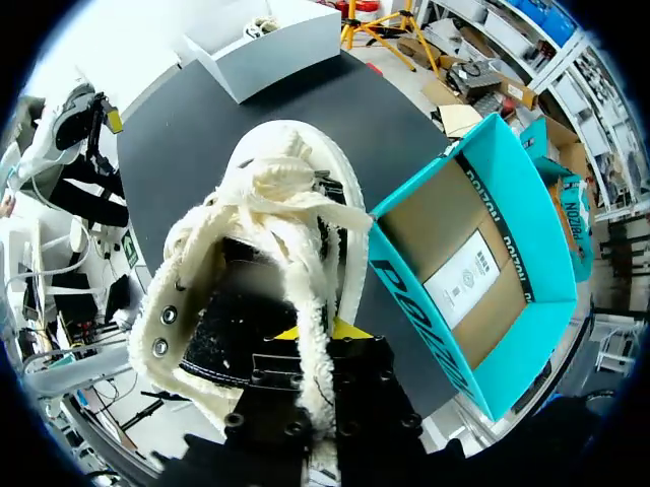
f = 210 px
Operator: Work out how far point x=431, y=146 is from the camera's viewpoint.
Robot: Somewhere near 359 mm.
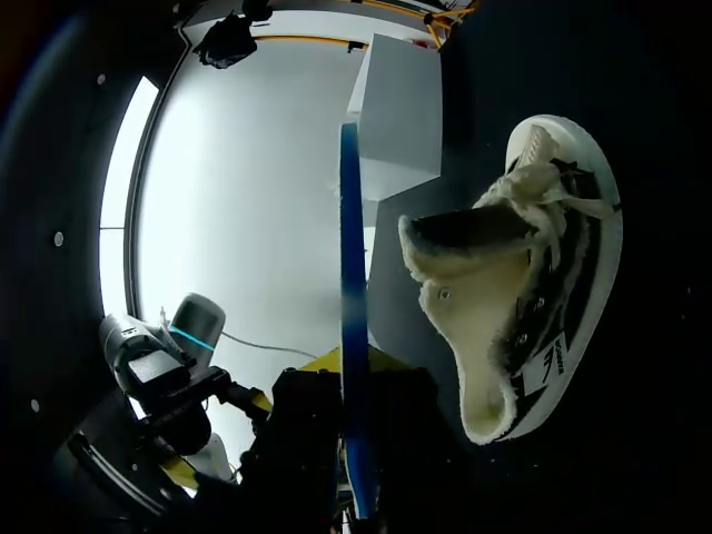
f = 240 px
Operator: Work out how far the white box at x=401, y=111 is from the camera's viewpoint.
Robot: Somewhere near 318 mm.
